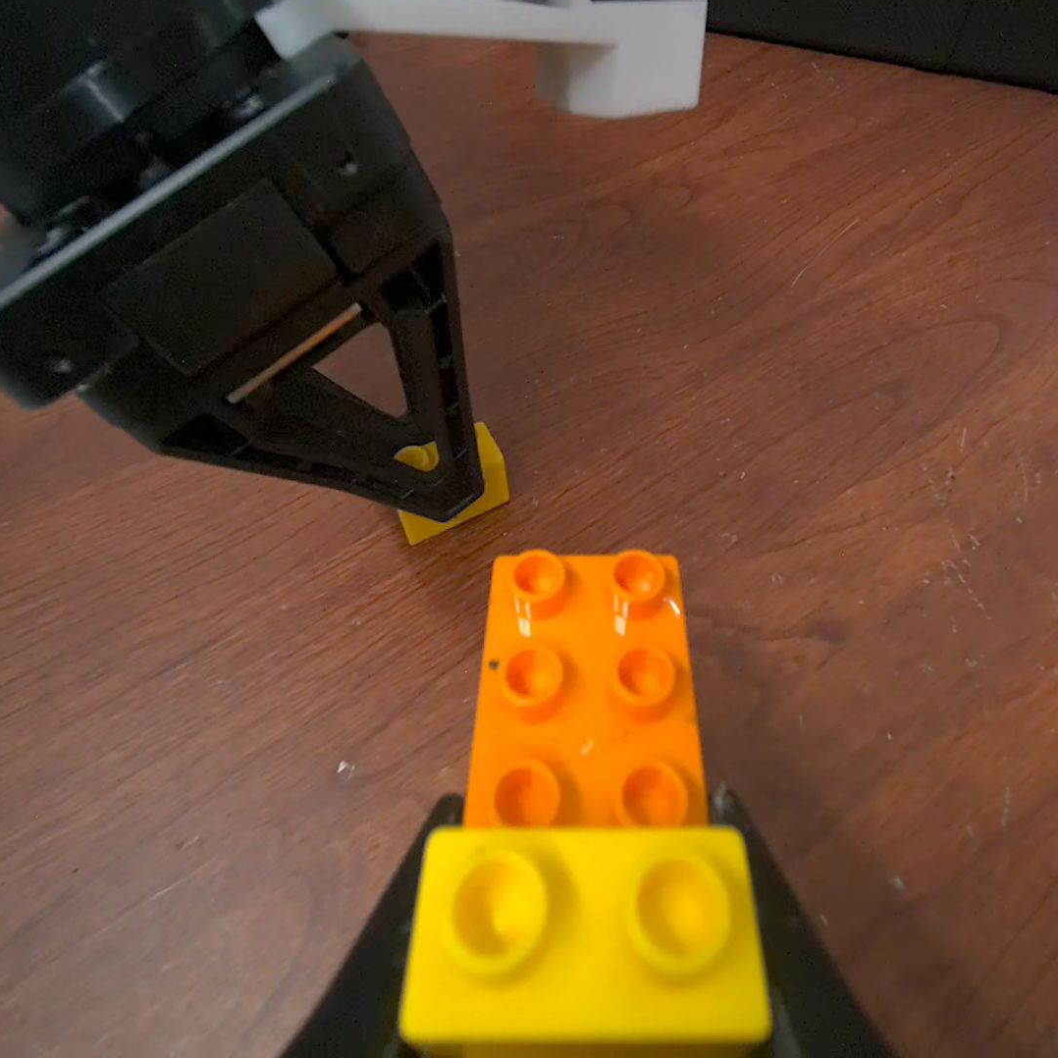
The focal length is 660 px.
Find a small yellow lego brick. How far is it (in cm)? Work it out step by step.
Pixel: (583, 937)
Edge pixels: (411, 943), (758, 942)
Size in the image = √((758 - 411)² + (943 - 942)²) = 347 px
Physical size ≈ 3.2 cm
Distance from the camera = focal length · physical size / size in the image = 660 · 3.2 / 347 = 6.1 cm
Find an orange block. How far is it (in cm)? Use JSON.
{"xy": [583, 753], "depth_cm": 8.5}
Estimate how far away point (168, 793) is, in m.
0.14
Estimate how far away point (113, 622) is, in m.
0.17
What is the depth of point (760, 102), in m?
0.33
